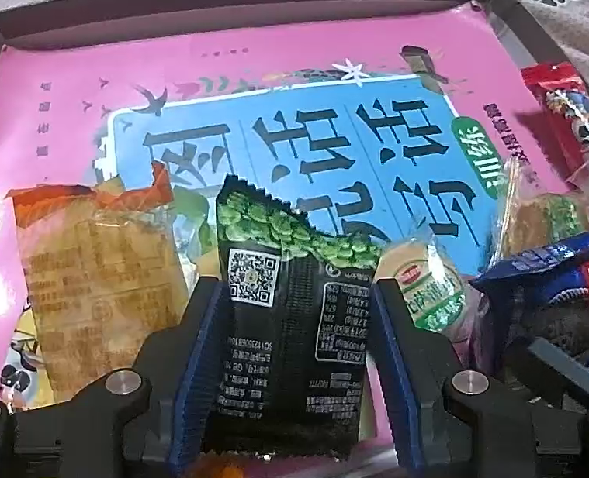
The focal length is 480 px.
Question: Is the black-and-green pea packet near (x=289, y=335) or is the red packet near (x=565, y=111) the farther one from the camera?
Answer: the red packet

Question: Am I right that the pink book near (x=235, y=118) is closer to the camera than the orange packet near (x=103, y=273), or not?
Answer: no

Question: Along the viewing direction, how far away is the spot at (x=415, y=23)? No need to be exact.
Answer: around 26 cm

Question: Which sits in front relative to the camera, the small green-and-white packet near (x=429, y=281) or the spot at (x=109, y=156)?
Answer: the small green-and-white packet near (x=429, y=281)

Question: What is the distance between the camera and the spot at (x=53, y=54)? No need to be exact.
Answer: around 21 cm

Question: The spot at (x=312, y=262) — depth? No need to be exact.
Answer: around 12 cm

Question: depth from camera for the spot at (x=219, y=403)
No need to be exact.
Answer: around 11 cm

